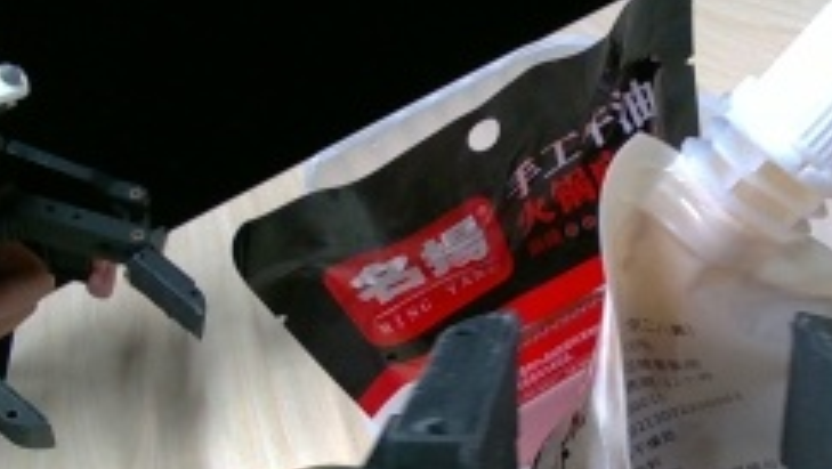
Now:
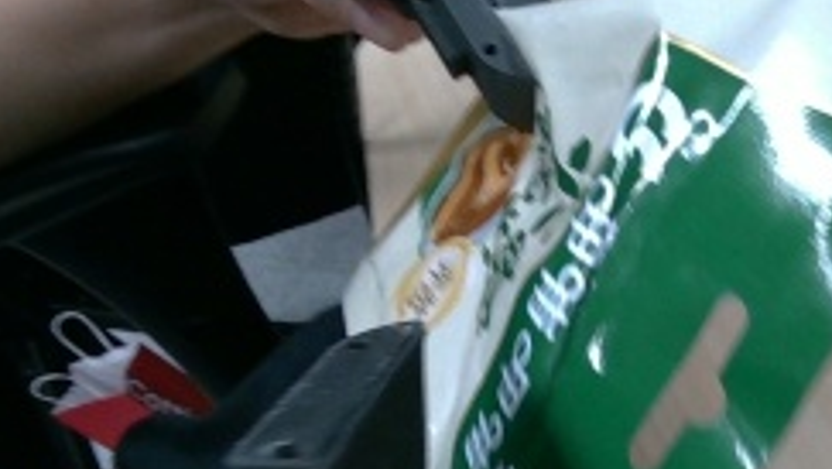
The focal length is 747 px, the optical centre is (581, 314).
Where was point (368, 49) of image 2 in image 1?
[29, 322]
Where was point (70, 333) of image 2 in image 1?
out of view
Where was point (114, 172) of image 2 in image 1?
out of view
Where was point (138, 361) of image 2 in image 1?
out of view
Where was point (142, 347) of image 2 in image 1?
out of view
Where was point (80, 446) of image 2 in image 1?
out of view
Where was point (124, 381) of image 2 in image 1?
out of view
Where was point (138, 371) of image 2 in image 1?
out of view
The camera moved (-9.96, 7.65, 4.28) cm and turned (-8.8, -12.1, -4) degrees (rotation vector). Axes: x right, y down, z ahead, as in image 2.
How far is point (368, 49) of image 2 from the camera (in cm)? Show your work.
Same point in image 1: (29, 322)
Lens distortion: small
Without the rotation = (29, 322) rotated by (8.8, 12.1, 4) degrees = (242, 183)
Disparity in y = 183 - 49 = 134 px
Pixels from centre = 183 - 314 = -131 px
Depth = (focal length * move down - pixels from centre * move ahead) / disparity = (747 * 7.65 - (-131) * 4.28) / 134 = (5714.55 - (-560.68)) / 134 = 6275.23 / 134 = 46.8 cm
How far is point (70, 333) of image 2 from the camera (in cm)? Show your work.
Same point in image 1: out of view, so can't triangulate
Depth by eye ≈ 108.7 cm
